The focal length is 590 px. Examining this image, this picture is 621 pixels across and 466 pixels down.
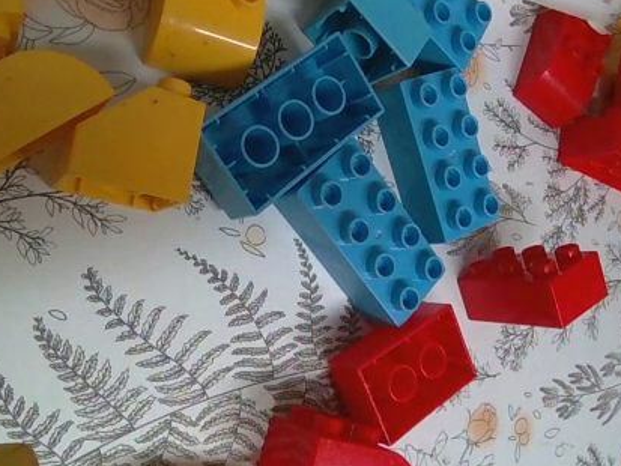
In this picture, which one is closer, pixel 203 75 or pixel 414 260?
pixel 203 75

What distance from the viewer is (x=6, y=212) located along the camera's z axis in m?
0.165

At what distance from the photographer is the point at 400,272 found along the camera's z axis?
212 mm

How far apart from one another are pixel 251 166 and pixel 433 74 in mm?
88

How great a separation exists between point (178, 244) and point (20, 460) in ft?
0.349

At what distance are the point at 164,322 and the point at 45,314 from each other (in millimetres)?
35

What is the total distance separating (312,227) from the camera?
0.202 meters

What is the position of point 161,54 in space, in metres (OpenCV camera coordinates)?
(-0.046, -0.055, 0.182)

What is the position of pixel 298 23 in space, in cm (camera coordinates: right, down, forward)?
(-0.4, -7.7, 21.8)

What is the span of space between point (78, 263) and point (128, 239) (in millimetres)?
16

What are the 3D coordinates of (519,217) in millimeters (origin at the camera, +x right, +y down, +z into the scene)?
(98, -7, 274)

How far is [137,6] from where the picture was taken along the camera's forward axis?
0.187 meters

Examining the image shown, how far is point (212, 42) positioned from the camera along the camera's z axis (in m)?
0.182

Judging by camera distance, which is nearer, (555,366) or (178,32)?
(178,32)

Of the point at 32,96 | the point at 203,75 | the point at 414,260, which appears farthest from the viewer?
the point at 414,260

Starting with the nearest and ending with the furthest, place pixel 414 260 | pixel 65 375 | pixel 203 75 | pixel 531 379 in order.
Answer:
pixel 65 375, pixel 203 75, pixel 414 260, pixel 531 379

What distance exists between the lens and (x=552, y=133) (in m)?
0.289

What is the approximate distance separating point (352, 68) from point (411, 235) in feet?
0.205

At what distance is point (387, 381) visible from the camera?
201mm

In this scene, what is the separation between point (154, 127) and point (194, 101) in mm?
14

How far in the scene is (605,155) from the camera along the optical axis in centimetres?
27.2

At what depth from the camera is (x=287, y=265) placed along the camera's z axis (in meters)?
0.210

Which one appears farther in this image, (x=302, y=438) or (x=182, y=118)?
(x=302, y=438)
